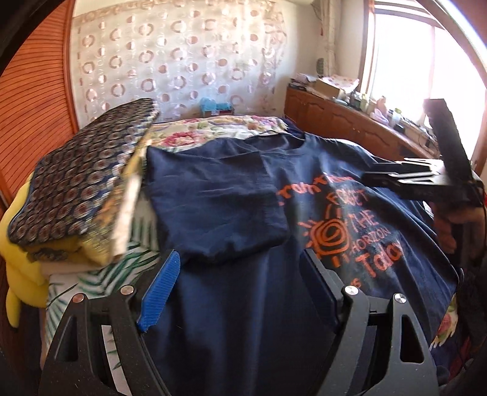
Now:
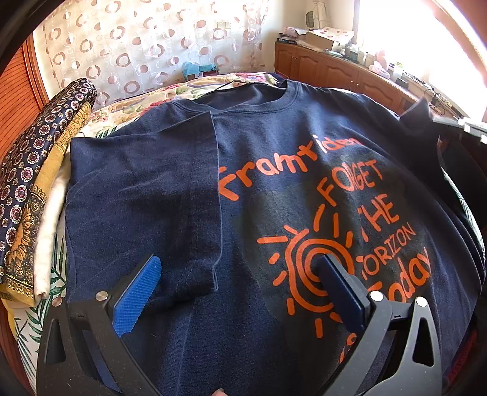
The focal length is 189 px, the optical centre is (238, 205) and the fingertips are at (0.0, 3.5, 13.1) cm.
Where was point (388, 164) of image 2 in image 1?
[372, 193]
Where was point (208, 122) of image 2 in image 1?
[259, 158]
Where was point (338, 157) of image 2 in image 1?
[339, 186]
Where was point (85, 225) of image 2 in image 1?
[175, 208]
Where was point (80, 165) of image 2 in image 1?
[159, 168]
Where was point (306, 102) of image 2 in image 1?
[318, 150]
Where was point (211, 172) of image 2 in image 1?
[268, 187]
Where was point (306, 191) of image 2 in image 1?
[319, 203]
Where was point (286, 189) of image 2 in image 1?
[309, 201]
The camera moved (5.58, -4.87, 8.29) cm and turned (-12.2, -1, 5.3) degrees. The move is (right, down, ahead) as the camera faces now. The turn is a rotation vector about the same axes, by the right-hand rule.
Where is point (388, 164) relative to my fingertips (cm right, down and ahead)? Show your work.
Same point in image 1: (372, 193)
Lens distortion: too large to triangulate
Depth by eye ~ 14.8 cm
Right of the camera ~ 15.8 cm
Down from the camera ~ -4.3 cm
From the fingertips = (right, down, depth) - fingertips = (15.8, -4.3, 14.8) - (0.0, 3.5, 13.1) = (15.8, -7.8, 1.7) cm
Between the fingers? no
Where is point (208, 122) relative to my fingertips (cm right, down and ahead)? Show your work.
Same point in image 1: (259, 158)
Lens distortion: small
Without the rotation = (259, 158) rotated by (12.2, 1, -5.3) degrees = (257, 110)
Shift in x = 257 - 208 = 49 px
Pixels from centre = 257 - 238 = 19 px
Depth = (focal length * move right - pixels from centre * move ahead) / shift = (189 * 5.58 - 19 * 8.29) / 49 = (1054.62 - 157.51) / 49 = 897.11 / 49 = 18.3 cm
Right of the camera ~ -3.1 cm
Down from the camera ~ -8.6 cm
From the fingertips = (right, down, depth) - fingertips = (-3.1, -8.6, 18.3) - (0.0, 3.5, 13.1) = (-3.1, -12.1, 5.2) cm
Between the fingers? no
